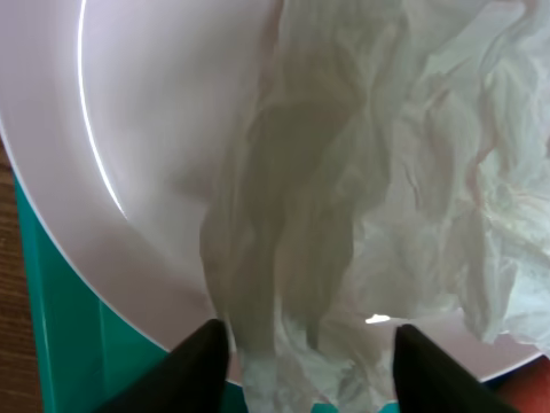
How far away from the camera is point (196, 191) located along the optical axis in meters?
0.12

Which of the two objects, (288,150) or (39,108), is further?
(39,108)

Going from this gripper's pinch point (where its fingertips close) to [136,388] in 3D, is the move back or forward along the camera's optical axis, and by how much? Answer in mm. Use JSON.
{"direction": "back", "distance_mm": 31}

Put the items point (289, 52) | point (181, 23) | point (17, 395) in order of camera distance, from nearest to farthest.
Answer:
point (289, 52) < point (181, 23) < point (17, 395)

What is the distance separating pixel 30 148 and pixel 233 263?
68 mm

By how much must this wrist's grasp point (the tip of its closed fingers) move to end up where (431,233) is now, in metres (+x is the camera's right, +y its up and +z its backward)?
(0.036, 0.026, -0.008)

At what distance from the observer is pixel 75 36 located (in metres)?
0.11

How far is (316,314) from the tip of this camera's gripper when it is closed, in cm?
1.4

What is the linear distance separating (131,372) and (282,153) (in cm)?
12.4

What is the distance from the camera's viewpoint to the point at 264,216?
8.8 cm

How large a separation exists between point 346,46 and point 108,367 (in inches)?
6.04

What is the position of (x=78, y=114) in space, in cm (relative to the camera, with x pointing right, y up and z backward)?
(-5.9, 2.8, -11.8)

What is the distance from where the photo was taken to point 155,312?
126 mm

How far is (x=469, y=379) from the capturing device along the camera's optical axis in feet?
0.20

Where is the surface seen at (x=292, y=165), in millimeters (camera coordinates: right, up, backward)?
(4, 9, -84)

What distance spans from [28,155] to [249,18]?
0.07m

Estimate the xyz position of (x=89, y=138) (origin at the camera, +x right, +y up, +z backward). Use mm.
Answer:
(-57, 21, -121)

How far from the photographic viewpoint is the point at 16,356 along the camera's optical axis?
0.17m

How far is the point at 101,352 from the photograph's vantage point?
0.16 meters

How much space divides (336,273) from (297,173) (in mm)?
24

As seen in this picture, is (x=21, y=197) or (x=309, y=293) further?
(x=21, y=197)

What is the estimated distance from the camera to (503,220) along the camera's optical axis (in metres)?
0.10

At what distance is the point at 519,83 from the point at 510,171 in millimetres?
23

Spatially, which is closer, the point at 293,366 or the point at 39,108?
the point at 293,366

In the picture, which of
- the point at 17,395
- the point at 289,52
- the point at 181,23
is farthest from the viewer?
the point at 17,395

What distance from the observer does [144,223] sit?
13.0 centimetres

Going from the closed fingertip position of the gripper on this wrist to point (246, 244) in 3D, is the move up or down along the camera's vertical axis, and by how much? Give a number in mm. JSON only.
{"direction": "up", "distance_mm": 25}
